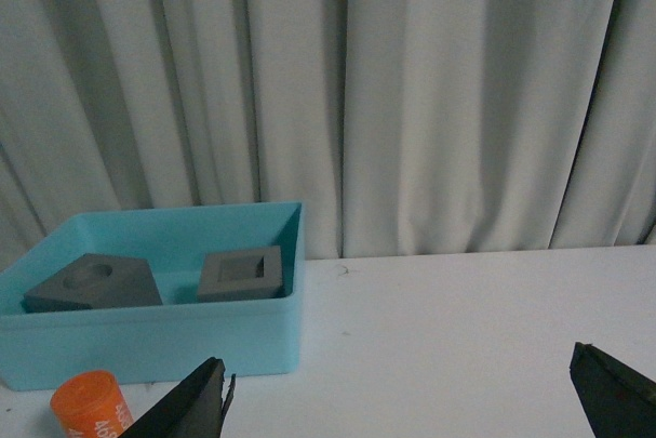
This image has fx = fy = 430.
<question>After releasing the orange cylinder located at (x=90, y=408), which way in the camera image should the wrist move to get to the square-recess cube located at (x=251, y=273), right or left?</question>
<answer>right</answer>
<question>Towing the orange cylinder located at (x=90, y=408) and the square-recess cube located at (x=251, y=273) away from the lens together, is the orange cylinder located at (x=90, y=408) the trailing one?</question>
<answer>yes</answer>
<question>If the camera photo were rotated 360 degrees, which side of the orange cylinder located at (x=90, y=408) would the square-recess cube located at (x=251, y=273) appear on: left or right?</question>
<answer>right</answer>
